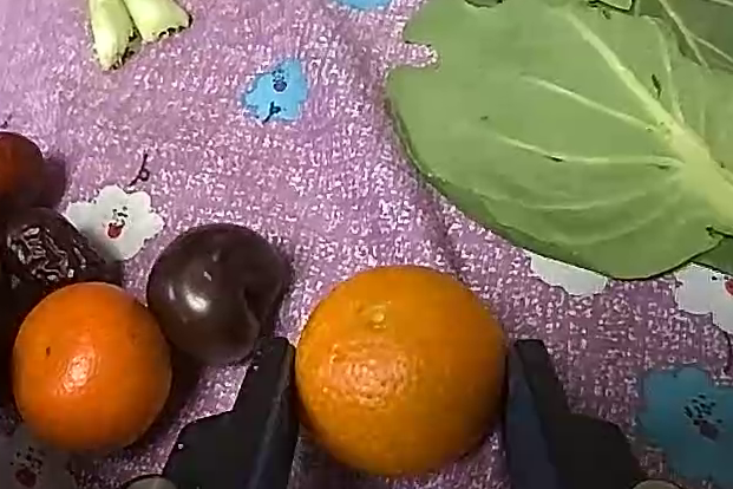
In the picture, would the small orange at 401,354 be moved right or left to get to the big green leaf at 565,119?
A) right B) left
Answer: A) right
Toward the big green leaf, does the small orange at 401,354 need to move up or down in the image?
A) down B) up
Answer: B) up
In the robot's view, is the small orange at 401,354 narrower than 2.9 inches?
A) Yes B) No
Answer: A) Yes
